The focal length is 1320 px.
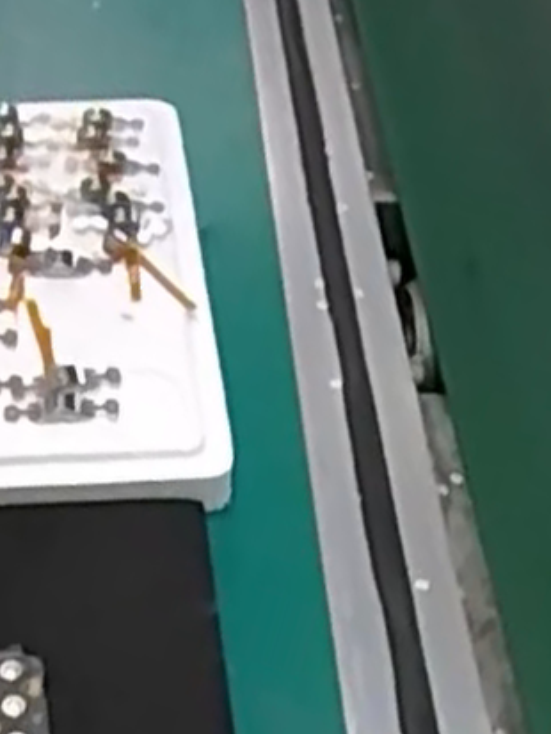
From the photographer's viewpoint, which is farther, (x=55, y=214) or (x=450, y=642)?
(x=55, y=214)

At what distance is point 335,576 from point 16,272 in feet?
0.505

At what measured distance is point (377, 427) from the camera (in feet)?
1.444

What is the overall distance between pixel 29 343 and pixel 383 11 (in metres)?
0.382

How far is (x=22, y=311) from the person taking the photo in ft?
1.436

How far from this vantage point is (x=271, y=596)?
38.2 cm

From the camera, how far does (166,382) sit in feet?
1.365

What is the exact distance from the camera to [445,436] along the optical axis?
44.1cm

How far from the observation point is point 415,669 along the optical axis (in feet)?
1.223

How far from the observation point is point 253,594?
38.2cm

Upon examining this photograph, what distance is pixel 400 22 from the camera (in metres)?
0.731

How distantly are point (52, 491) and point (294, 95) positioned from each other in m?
0.263

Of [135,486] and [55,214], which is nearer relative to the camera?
[135,486]

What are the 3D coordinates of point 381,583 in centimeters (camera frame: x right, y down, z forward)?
(3.1, 6.5, 39.5)

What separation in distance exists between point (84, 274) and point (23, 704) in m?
0.169

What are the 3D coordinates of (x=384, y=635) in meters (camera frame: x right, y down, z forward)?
(0.031, 0.077, 0.379)

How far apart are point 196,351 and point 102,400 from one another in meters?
0.042

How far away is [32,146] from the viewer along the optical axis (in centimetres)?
51.1

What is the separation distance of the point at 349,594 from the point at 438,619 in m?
0.026

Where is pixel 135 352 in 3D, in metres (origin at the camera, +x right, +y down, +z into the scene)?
(-0.045, -0.005, 0.425)
